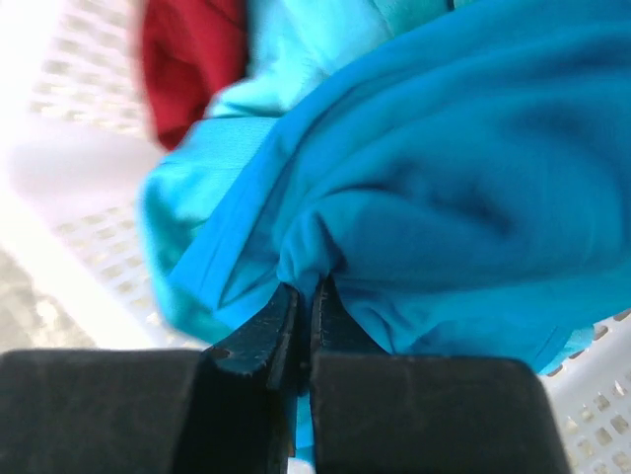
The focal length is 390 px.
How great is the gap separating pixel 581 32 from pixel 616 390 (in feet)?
0.60

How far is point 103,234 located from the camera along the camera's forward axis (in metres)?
0.19

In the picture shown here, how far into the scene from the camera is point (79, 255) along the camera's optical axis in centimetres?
17.8

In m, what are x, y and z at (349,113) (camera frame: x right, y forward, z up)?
(0.009, 0.130, 0.041)

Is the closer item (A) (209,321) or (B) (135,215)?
(A) (209,321)

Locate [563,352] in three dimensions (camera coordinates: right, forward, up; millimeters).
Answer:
(122, 194, -59)

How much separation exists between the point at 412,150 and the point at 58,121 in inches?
6.64

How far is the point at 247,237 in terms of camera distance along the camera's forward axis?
0.14 m

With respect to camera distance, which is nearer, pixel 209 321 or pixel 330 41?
pixel 330 41

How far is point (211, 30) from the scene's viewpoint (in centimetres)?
14.6

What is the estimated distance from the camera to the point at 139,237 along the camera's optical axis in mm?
203

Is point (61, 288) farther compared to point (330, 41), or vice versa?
point (61, 288)

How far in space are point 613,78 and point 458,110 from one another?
0.05 metres

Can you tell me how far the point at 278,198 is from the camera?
0.467 feet

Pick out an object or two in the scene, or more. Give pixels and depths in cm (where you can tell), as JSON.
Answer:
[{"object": "teal t-shirt", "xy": [443, 178], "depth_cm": 12.9}, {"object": "red t-shirt", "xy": [187, 60]}]

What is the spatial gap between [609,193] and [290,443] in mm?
123

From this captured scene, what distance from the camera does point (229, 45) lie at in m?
0.15

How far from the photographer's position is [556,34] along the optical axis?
115 mm
